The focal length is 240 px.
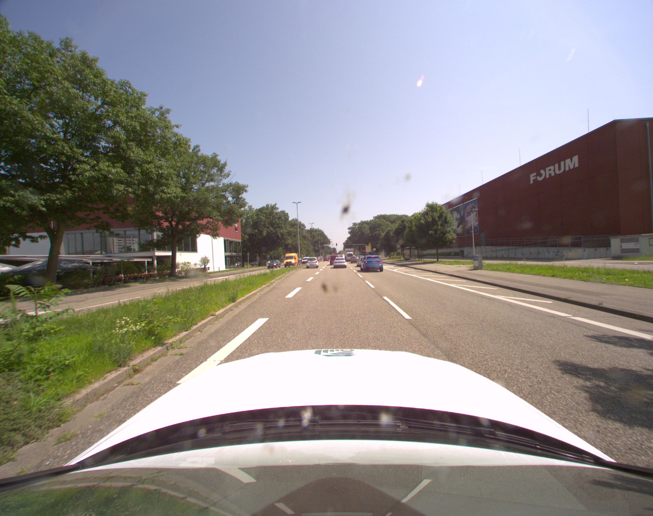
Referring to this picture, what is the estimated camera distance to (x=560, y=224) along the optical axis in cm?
2752

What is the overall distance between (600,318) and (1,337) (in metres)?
11.1

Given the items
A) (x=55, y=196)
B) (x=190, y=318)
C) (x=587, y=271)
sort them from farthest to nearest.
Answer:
(x=55, y=196), (x=587, y=271), (x=190, y=318)

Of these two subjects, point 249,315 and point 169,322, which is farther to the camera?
point 249,315

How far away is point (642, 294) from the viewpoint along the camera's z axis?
7047 millimetres

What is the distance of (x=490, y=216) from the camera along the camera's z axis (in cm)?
3995

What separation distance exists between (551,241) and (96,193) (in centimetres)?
4226

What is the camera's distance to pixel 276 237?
6221 centimetres

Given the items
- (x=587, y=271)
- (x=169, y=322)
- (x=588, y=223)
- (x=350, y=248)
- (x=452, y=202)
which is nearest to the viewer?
(x=169, y=322)

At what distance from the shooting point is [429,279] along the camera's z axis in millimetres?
14056

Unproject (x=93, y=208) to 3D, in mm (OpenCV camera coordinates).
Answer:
(-16790, -3342, 17291)

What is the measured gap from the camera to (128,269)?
83.9 ft

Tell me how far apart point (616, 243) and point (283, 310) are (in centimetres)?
2717

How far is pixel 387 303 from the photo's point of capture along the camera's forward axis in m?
7.77

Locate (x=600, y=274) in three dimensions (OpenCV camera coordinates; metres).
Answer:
(11.18, 0.72, 10.15)

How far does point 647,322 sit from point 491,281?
23.7ft

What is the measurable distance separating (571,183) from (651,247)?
1115cm

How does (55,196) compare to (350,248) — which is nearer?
(55,196)

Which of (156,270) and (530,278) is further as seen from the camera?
(156,270)

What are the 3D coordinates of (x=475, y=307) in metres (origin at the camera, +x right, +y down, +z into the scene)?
(4.06, 1.40, 6.86)

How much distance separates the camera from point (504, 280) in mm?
11933

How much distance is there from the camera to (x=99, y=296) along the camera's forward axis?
14.5 meters

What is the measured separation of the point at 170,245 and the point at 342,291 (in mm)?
25089
